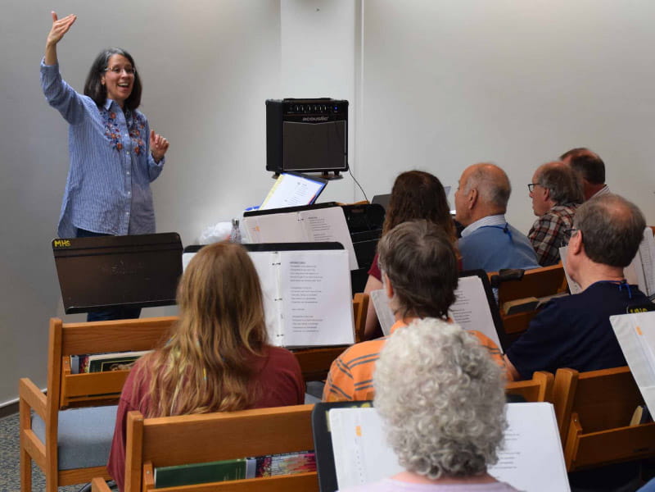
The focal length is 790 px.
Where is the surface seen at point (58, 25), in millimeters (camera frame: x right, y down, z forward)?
(-1173, -958, 3424)

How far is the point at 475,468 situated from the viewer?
111 centimetres

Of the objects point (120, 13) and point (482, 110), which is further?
point (482, 110)

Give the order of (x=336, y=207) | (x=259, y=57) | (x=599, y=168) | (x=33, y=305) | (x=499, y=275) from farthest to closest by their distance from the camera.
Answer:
(x=259, y=57) → (x=599, y=168) → (x=33, y=305) → (x=336, y=207) → (x=499, y=275)

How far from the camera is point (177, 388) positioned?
1761 millimetres

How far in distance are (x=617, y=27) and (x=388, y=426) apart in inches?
226

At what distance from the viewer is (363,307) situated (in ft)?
8.64

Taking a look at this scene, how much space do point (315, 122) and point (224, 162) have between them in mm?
872

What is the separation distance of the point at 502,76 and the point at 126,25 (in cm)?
308

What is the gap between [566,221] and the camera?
3.90 m

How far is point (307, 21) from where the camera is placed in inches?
234

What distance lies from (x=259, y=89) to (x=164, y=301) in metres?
3.23

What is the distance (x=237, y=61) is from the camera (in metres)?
5.61

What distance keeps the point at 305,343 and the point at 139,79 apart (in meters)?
2.14

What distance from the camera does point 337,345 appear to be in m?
2.49

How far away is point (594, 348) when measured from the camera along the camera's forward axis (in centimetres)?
215

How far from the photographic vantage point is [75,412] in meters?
2.57

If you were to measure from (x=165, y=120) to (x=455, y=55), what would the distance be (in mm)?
2531

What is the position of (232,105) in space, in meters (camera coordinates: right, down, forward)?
(-0.67, -1.00, 5.60)

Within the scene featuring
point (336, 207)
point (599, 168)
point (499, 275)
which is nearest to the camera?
point (499, 275)

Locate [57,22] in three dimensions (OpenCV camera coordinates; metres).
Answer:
(-1.18, -0.98, 3.44)

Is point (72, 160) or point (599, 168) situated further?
point (599, 168)

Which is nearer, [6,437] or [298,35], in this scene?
[6,437]
